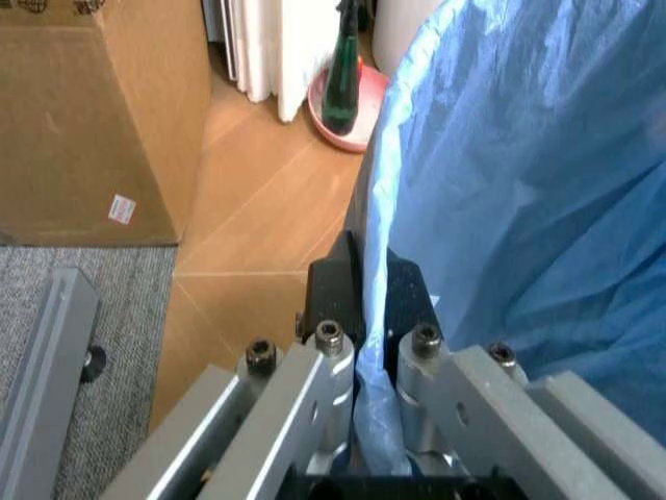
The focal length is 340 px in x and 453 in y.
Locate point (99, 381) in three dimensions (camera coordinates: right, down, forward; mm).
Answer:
(-324, 137, 473)

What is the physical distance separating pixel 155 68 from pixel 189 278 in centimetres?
24.1

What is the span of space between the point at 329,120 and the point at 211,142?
0.24 m

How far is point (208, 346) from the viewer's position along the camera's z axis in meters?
0.51

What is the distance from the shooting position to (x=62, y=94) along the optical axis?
376mm

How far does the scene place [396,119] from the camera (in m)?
0.11

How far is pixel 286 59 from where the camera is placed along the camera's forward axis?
645 millimetres

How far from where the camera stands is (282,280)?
22.44 inches

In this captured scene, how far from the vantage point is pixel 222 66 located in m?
0.78

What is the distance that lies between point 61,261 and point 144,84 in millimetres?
285

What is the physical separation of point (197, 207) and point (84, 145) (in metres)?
0.21

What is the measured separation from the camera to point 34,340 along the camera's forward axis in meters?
0.39

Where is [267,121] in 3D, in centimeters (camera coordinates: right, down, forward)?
(-13.1, -20.9, 72.3)

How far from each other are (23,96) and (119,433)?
32.7cm

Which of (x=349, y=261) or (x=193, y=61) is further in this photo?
(x=193, y=61)

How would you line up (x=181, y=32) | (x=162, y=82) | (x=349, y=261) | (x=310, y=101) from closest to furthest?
(x=349, y=261), (x=162, y=82), (x=181, y=32), (x=310, y=101)

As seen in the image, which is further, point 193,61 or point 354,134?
point 354,134

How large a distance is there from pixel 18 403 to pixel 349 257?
1.408 feet

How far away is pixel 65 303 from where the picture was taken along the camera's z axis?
41.3cm

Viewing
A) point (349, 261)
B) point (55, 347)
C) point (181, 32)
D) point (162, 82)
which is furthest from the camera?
point (181, 32)

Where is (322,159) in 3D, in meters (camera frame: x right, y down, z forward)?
(-0.015, -0.141, 0.693)

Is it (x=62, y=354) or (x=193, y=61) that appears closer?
(x=62, y=354)

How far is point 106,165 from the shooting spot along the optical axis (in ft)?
1.46
